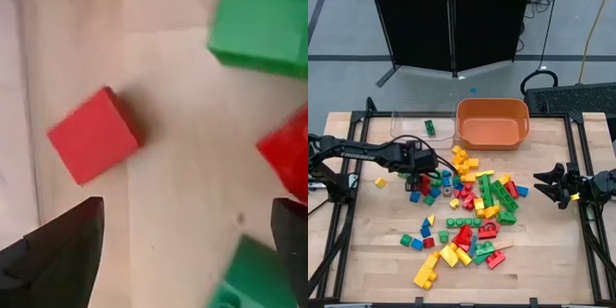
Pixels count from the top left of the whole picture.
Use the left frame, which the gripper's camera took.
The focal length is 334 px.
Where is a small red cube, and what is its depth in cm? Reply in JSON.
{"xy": [93, 134], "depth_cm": 14.3}
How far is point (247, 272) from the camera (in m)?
0.144
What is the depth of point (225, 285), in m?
0.142
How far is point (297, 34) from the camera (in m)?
0.099
